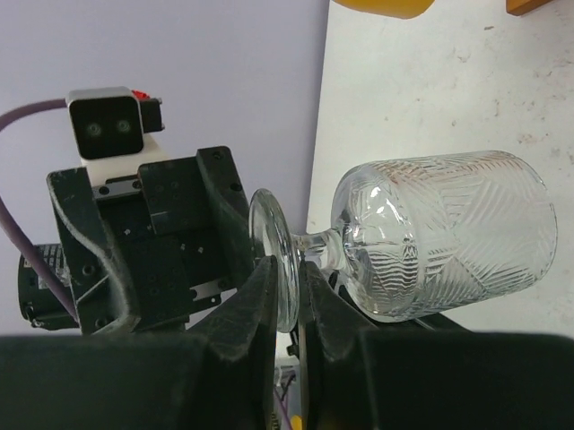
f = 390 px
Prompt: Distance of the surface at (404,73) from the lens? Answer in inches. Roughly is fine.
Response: 22

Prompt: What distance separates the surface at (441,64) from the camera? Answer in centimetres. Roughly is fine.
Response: 49

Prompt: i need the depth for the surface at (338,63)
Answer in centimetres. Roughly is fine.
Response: 73

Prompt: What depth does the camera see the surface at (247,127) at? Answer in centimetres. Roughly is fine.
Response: 76

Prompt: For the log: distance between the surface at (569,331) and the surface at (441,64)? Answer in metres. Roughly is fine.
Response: 0.34

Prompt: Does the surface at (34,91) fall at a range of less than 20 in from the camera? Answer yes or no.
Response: No

